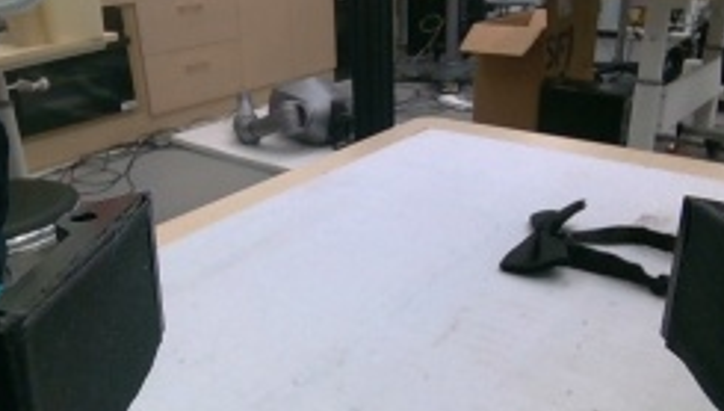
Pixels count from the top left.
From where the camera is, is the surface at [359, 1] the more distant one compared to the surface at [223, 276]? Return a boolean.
true

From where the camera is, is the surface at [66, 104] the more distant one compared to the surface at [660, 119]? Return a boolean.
true

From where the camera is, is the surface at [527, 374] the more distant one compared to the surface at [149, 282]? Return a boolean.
true

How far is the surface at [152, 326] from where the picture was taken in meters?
0.094

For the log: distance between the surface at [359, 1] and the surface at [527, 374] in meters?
1.338

